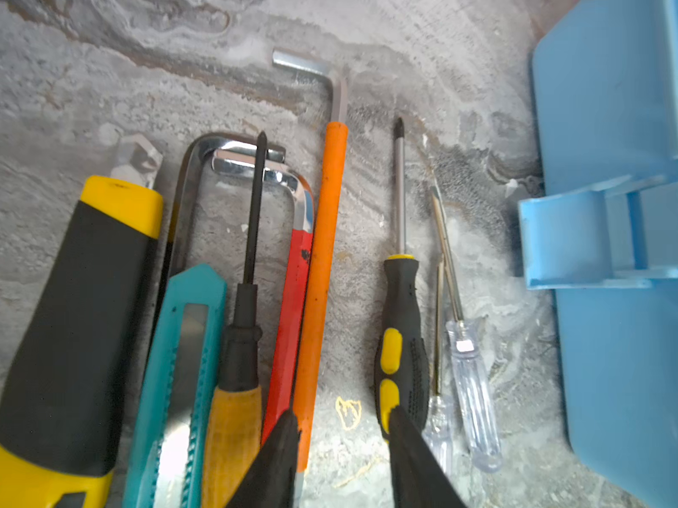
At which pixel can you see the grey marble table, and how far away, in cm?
(75, 88), 13.2 cm

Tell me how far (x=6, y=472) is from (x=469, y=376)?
0.650ft

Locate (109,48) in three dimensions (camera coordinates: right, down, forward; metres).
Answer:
(-0.107, -0.090, 0.137)

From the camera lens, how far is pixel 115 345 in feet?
0.380

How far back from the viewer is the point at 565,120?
0.165 metres

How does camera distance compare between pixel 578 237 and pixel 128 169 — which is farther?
pixel 578 237

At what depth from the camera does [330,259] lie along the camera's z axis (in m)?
0.141

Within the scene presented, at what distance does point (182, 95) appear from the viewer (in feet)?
0.465

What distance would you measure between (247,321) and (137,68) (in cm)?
12.4

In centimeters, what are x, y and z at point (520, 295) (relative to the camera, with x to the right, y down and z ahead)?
(11.1, 2.4, 17.2)

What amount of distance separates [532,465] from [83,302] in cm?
24.3

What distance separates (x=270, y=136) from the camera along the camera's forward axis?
0.149 metres

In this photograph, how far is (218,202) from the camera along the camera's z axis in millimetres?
141

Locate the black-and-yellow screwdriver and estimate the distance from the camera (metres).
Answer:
[401,334], 0.133 metres

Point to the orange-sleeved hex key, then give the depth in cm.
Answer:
(323, 263), 13.9 cm

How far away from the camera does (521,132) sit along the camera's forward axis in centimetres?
18.3

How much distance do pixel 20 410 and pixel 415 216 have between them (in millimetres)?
188

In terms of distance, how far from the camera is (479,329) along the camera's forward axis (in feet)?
0.538

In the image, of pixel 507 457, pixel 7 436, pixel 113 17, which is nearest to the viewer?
pixel 7 436

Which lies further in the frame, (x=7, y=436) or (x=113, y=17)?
(x=113, y=17)
